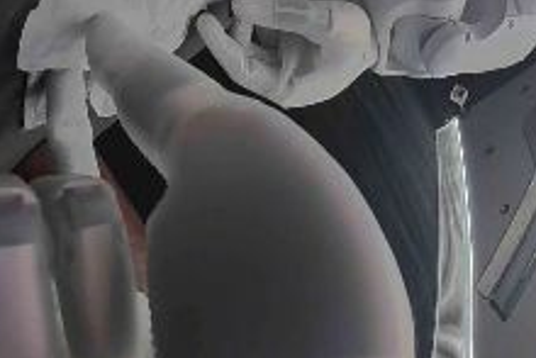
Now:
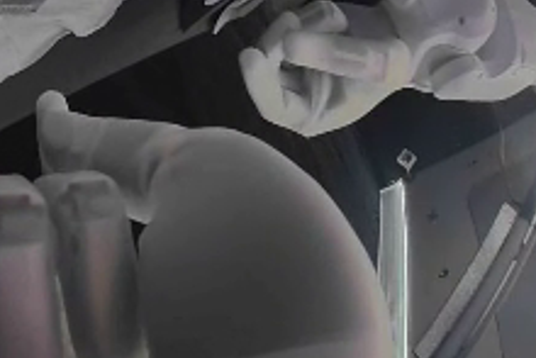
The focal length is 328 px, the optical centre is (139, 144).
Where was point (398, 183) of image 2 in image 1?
[453, 121]
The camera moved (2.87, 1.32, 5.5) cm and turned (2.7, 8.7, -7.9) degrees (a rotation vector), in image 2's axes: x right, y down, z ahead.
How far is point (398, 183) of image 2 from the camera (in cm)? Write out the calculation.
Same point in image 1: (453, 121)
Lens distortion: too large to triangulate
Depth by eye ≈ 203.5 cm
